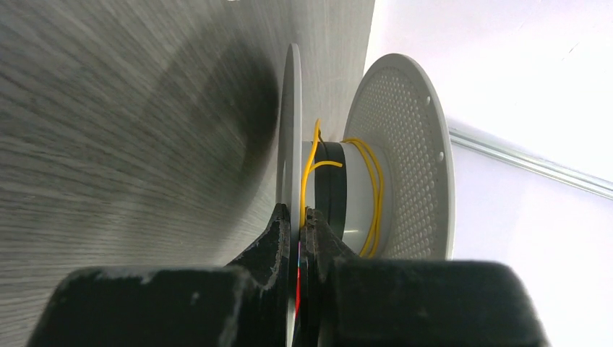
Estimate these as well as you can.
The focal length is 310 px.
Prompt: Depth estimate for the point at (x=413, y=28), please.
A: 584 mm
B: 339 mm
Response: A

Prompt: the point at (x=525, y=90) further from lens than the point at (x=277, y=235)
A: No
B: Yes
Response: B

Prompt: Which has more distance from the camera: the point at (x=110, y=192) or the point at (x=553, y=84)?
A: the point at (x=110, y=192)
B: the point at (x=553, y=84)
Response: B

Prompt: How far away from the viewer does the point at (x=125, y=84) sit?
A: 114 mm
B: 67 mm
Response: A

Prompt: How far from the camera would you say the point at (x=463, y=99) is?
A: 718 mm
B: 398 mm
Response: A

Prompt: Now find how far the point at (x=463, y=99) is from the point at (x=525, y=90).
A: 127 mm
B: 75 mm
Response: A

Prompt: Compute the norm of the vector from the point at (x=110, y=192) to the point at (x=277, y=235).
A: 108 mm
B: 153 mm
C: 76 mm
Response: C

